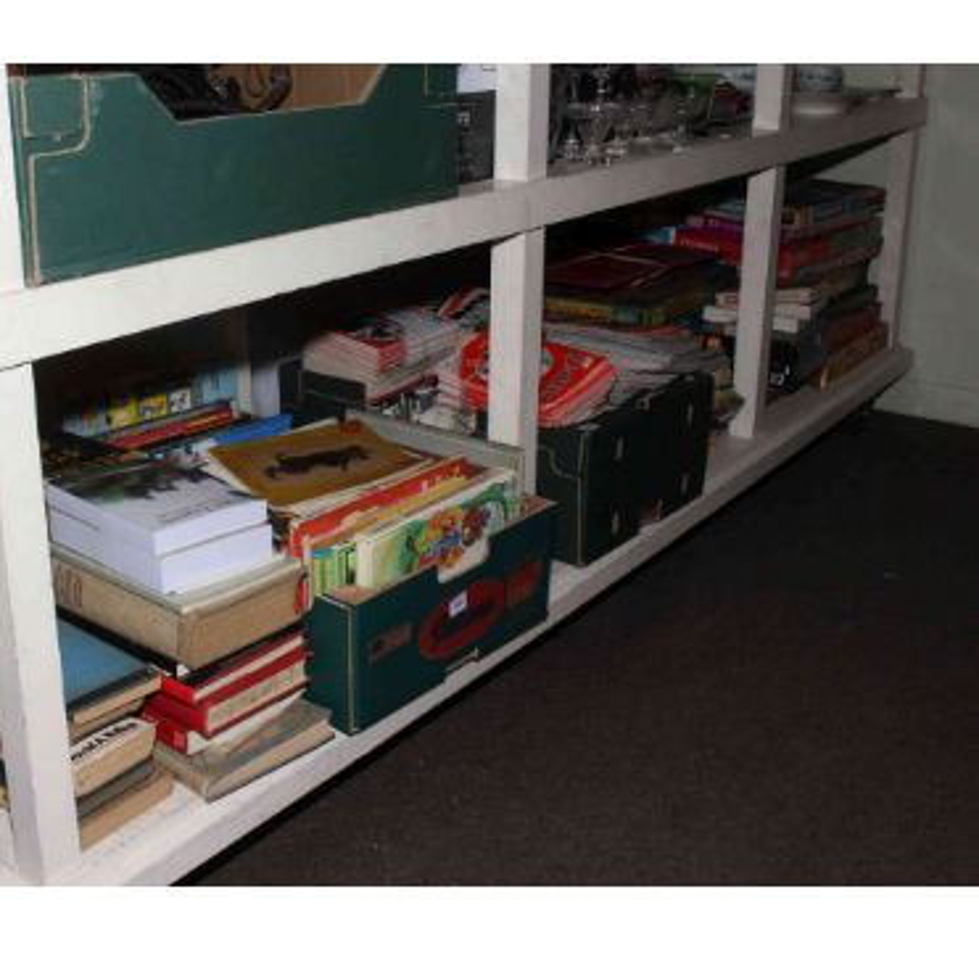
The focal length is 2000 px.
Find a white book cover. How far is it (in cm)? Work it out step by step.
Pixel: (170, 563)
Edges: (51, 536), (267, 563)
Size in the image = √((267 − 51)² + (563 − 536)²) = 218 px
Real size ≈ 20.0 cm
Depth = focal length × real size ÷ size in the image = 2000 × 20.0 ÷ 218 = 183.5 cm
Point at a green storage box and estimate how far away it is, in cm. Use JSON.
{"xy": [125, 162], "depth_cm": 162.0}
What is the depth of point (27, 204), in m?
1.555
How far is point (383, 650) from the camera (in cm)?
193.0
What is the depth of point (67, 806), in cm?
172.2
